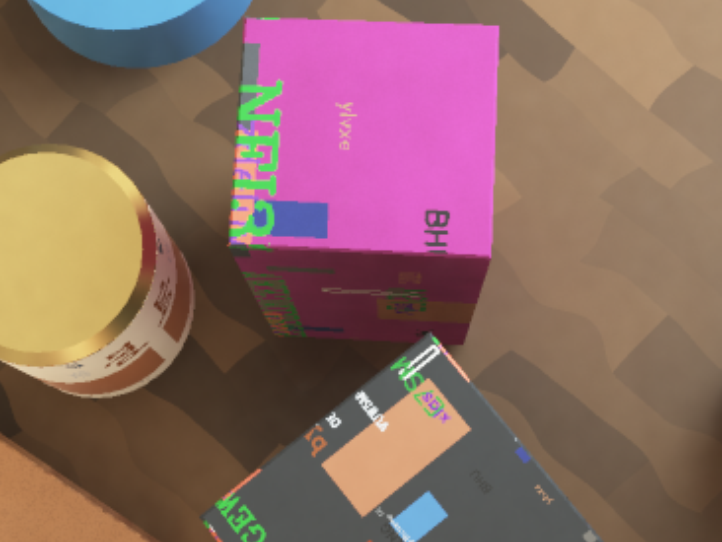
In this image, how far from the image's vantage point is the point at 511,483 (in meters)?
0.39

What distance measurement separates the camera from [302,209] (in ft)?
1.45

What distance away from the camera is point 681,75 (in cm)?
63.4

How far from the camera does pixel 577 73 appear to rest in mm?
635

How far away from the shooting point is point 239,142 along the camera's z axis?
44.6 cm
